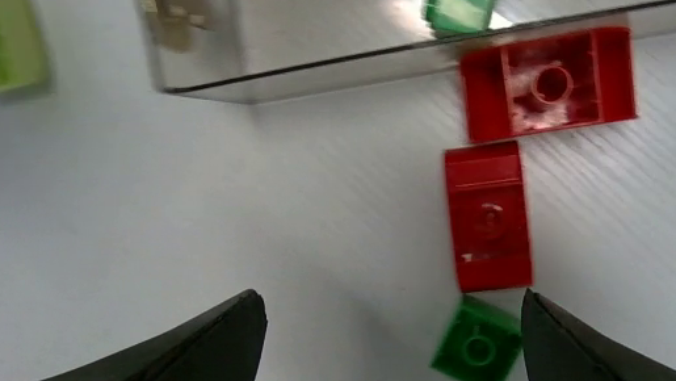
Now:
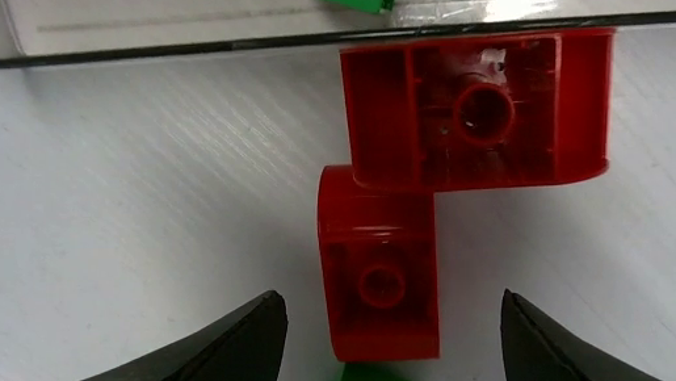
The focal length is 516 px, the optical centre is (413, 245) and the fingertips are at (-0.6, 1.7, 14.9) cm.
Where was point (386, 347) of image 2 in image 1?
[494, 270]
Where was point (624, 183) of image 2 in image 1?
[657, 147]
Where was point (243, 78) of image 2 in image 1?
[394, 97]
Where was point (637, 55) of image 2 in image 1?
[653, 56]
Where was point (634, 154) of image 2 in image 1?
[662, 125]
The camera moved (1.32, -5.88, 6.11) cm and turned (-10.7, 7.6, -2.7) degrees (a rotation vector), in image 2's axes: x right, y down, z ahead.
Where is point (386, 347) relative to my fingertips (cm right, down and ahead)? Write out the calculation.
Same point in image 1: (494, 270)
Lens distortion: small
Without the rotation = (494, 270) rotated by (10.7, -7.6, 2.7) degrees = (426, 176)
Disparity in y = 176 - 347 = -171 px
Pixels from centre = 176 - 245 = -69 px
Depth = (focal length * move down - pixels from centre * move ahead) / disparity = (516 * (-5.88) - (-69) * 6.11) / (-171) = (-3034.08 - (-421.59)) / (-171) = -2612.49 / (-171) = 15.3 cm
Right of the camera = (x - centre x) * depth / focal length = (386 - 413) * 15.3 / 516 = -0.8 cm
Down from the camera = (y - centre y) * depth / focal length = (347 - 245) * 15.3 / 516 = 3.0 cm
Offset = (right, down, depth) - fingertips = (-0.8, 3.0, 15.3) - (-0.6, 1.7, 14.9) = (-0.2, 1.3, 0.4) cm
Would the fingertips close on that exact spot? maybe
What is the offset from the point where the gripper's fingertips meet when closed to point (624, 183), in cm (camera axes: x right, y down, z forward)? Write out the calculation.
Same point in image 1: (657, 147)
Lens distortion: small
Without the rotation = (657, 147) rotated by (10.7, -7.6, 2.7) degrees = (594, 61)
Disparity in y = 61 - 183 = -122 px
Pixels from centre = 61 - 245 = -184 px
Depth = (focal length * move down - pixels from centre * move ahead) / disparity = (516 * (-5.88) - (-184) * 6.11) / (-122) = (-3034.08 - (-1124.24)) / (-122) = -1909.84 / (-122) = 15.7 cm
Right of the camera = (x - centre x) * depth / focal length = (624 - 413) * 15.7 / 516 = 6.4 cm
Down from the camera = (y - centre y) * depth / focal length = (183 - 245) * 15.7 / 516 = -1.9 cm
Offset = (right, down, depth) - fingertips = (6.4, -1.9, 15.7) - (-0.6, 1.7, 14.9) = (7.0, -3.6, 0.8) cm
Would the fingertips close on that exact spot? no
